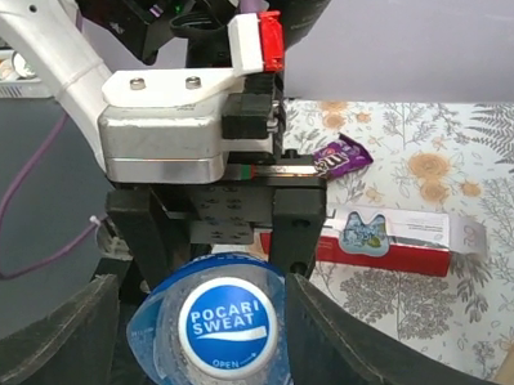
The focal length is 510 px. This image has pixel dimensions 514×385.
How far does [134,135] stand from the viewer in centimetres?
16.4

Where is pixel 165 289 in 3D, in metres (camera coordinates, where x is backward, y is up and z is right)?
(-0.169, -0.033, -0.031)

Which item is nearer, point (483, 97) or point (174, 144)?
point (174, 144)

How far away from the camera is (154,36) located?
0.921ft

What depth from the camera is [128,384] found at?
0.482m

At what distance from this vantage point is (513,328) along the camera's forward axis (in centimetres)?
47.4

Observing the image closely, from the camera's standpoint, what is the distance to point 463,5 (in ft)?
2.133

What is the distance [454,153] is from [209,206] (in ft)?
1.556

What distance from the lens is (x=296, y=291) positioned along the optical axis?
139mm

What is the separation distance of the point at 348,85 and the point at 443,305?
379 mm

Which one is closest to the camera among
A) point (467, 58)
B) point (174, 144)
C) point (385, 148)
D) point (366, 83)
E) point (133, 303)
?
point (174, 144)

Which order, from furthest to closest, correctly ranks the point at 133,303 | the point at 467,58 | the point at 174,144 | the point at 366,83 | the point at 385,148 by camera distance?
the point at 366,83 → the point at 467,58 → the point at 385,148 → the point at 133,303 → the point at 174,144

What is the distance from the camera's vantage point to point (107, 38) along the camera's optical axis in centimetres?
78.9

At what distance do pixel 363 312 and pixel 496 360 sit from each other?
0.119 meters

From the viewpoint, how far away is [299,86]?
785mm

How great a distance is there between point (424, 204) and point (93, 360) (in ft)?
1.693

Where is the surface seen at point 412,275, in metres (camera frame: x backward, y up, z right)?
(-0.525, -0.084, 0.156)

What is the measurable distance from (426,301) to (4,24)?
0.467 meters

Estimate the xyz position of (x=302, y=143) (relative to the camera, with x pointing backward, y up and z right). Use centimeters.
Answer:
(-67.9, 6.3, 5.7)

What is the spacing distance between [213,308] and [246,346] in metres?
0.015

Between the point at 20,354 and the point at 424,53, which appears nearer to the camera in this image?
the point at 20,354

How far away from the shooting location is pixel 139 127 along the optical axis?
0.163m
